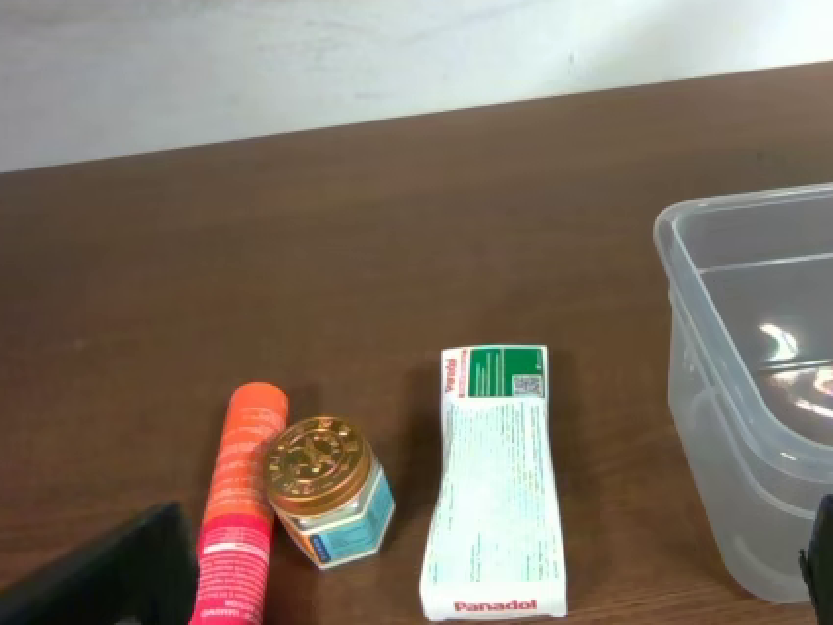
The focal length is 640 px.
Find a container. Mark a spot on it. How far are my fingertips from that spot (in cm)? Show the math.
Where the fingertips would meet: at (502, 534), depth ≈ 9.5 cm
Container: at (330, 492), depth ≈ 23.0 cm
Ahead = object depth - fingertip depth = 23.0 - 9.5 = 13.5 cm
Right of the fingertips ≈ -6.4 cm
Down from the fingertips ≈ 3.3 cm
Straight-line distance = sqrt(ahead^2 + right^2 + down^2) = sqrt(13.5^2 + (-6.4)^2 + 3.3^2) = 15.3 cm
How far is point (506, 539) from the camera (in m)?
0.228
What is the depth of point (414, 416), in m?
0.314
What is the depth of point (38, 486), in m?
0.301
